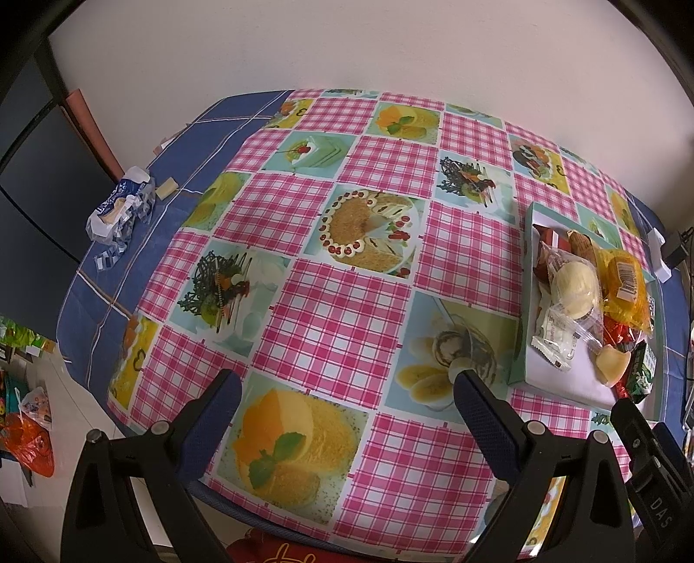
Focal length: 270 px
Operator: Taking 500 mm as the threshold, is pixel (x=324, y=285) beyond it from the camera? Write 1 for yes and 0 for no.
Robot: 0
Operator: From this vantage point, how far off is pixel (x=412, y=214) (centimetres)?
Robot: approximately 29.5 cm
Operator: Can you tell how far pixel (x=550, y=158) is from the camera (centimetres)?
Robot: approximately 33.2 cm
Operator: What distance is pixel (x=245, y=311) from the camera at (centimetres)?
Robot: approximately 26.0 cm
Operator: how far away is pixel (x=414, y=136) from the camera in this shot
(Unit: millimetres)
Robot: approximately 362 mm
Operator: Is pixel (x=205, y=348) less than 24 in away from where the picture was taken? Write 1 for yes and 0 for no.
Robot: 1
